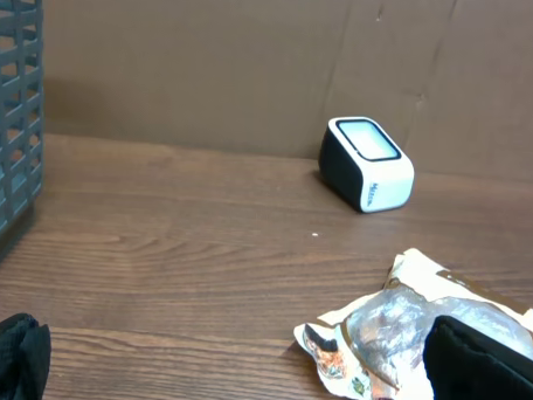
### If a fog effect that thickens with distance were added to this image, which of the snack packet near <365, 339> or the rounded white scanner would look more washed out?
the rounded white scanner

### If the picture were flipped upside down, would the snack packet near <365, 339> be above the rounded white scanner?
yes

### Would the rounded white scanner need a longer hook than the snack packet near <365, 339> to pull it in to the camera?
yes

